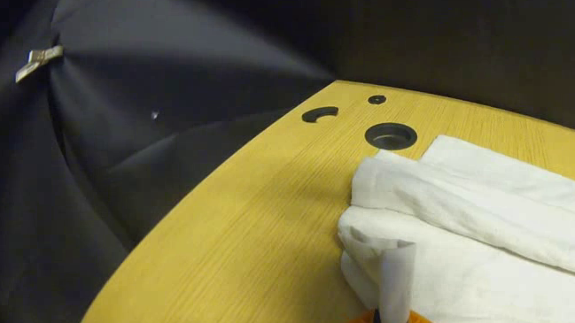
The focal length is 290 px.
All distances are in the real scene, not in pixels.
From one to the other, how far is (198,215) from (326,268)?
0.463 feet

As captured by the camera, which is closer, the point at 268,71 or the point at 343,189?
the point at 343,189

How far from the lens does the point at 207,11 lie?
34.6cm

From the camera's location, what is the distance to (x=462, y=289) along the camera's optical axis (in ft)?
0.42

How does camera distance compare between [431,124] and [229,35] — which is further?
[229,35]

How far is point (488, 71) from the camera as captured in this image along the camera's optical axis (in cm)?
24.0

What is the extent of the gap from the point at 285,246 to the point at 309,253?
2.1cm

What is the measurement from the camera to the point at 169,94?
1.378ft

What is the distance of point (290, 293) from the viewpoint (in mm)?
178

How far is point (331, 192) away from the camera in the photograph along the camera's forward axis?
24.3 centimetres

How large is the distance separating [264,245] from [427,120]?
0.755 ft

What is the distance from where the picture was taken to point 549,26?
15.2 cm

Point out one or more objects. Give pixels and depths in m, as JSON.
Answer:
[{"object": "trousers", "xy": [532, 281], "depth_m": 0.116}]

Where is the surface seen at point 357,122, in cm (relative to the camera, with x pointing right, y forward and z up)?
(7.8, 31.7, 5.2)

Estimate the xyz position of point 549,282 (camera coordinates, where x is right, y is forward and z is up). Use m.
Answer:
(0.167, 0.110, -0.092)

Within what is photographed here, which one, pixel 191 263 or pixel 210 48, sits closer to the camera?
pixel 191 263

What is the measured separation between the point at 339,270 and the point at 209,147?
0.36 m

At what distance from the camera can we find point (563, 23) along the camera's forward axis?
138mm
